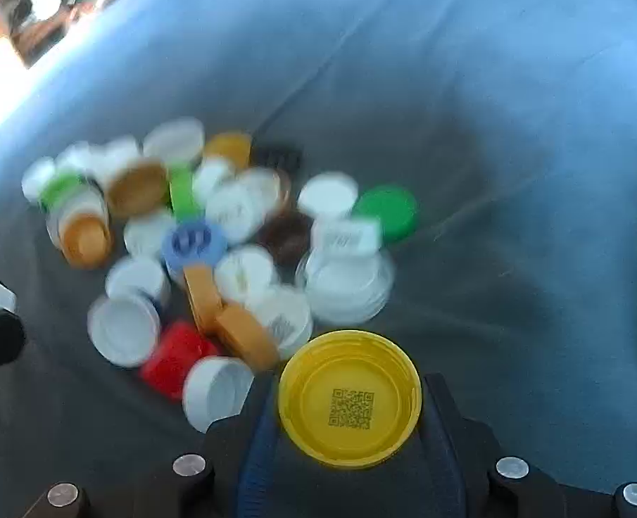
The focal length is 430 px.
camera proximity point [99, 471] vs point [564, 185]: Point [99, 471].
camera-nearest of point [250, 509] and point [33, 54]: Point [250, 509].
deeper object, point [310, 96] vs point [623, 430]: Point [310, 96].
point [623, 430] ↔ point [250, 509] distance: 6.0 in.
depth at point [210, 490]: 2.8 in.
